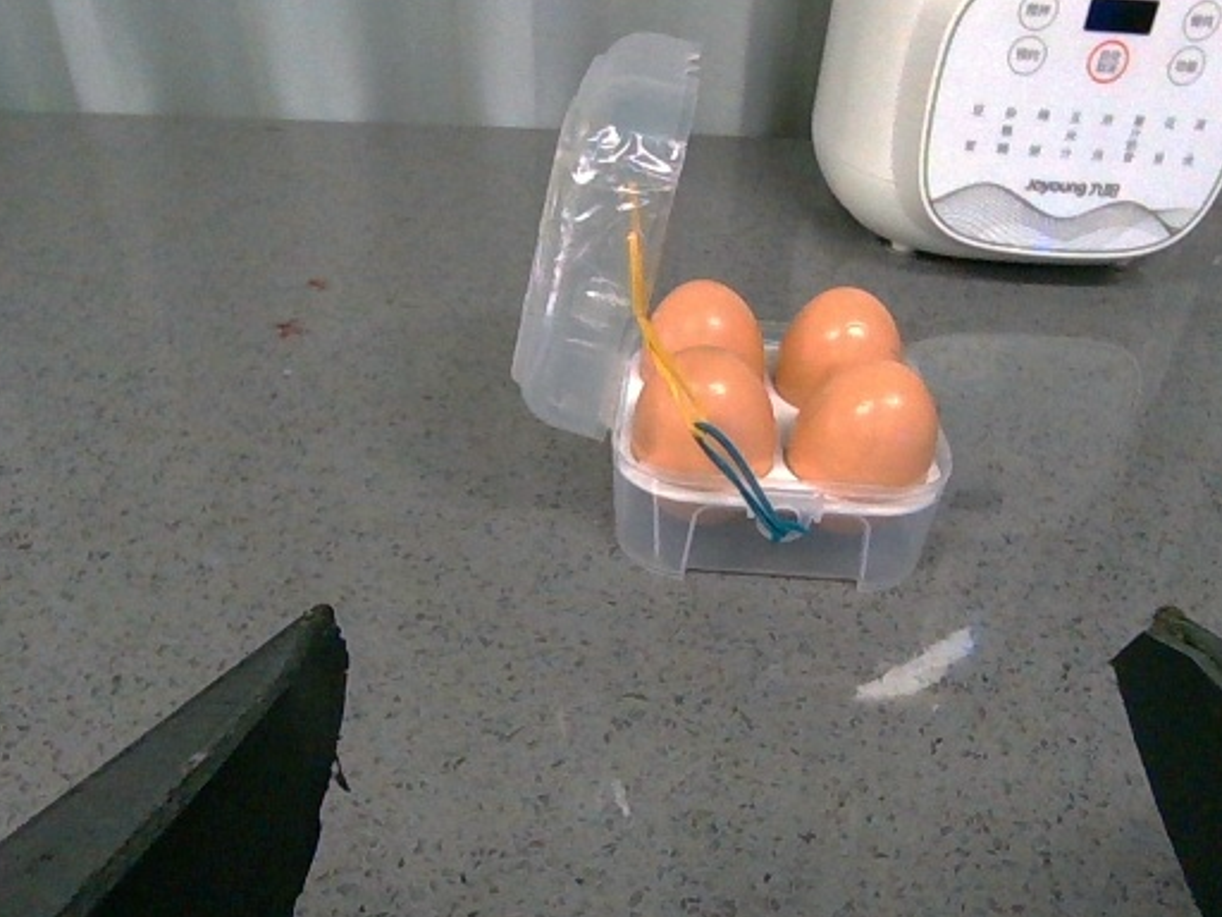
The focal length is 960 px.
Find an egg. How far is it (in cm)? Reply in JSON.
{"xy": [843, 330], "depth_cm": 29.9}
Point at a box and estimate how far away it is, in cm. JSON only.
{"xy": [619, 154], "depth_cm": 21.5}
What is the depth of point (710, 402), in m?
0.263
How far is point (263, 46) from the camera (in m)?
0.661
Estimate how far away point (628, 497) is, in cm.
27.2
